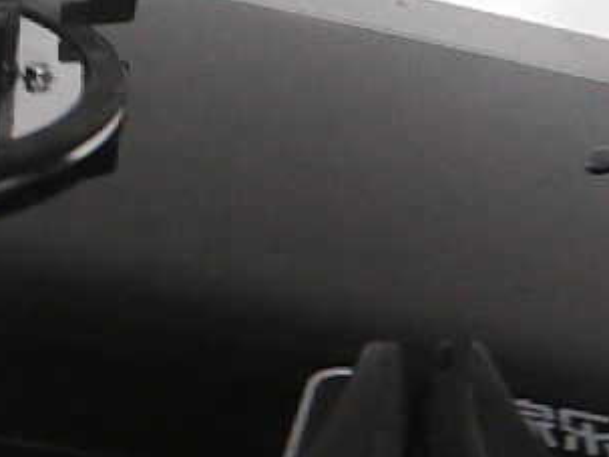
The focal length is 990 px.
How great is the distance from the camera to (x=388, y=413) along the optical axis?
0.095 meters

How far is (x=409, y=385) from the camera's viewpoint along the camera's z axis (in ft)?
0.339

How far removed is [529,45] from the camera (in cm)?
50.7

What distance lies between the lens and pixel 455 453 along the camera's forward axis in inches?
3.55

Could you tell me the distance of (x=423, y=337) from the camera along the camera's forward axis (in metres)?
0.261

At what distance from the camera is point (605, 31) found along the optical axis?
1.817ft

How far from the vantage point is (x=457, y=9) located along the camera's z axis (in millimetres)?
542
